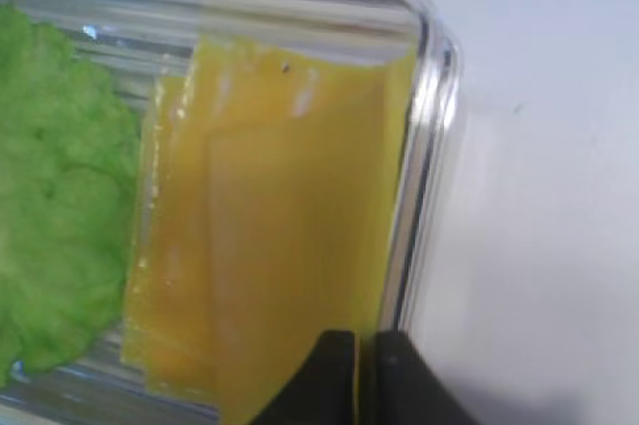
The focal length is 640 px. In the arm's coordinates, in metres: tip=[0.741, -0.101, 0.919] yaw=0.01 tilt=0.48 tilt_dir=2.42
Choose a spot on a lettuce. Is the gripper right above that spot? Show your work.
Lettuce: pixel (38, 134)
Spot straight below the gripper: (453, 316)
Gap right in the picture ≈ -0.119 m
Gap up in the picture ≈ 0.053 m
Picture right, in the arm's axes = (cos(yaw), sin(yaw)) = (cos(0.01), sin(0.01)) = (1.000, 0.010)
Picture up, in the arm's axes = (-sin(yaw), cos(yaw)) = (-0.010, 1.000)
Move = gap right × picture right + gap up × picture up = -0.119 × (1.000, 0.010) + 0.053 × (-0.010, 1.000) = (-0.120, 0.052) m
Target = tip + move = (0.741, -0.101) + (-0.120, 0.052) = (0.621, -0.049) m
Length of the move = √((-0.120)² + 0.052²) = 0.131 m
Lined up (within 0.02 m)? 0.131 ≥ 0.02, so no
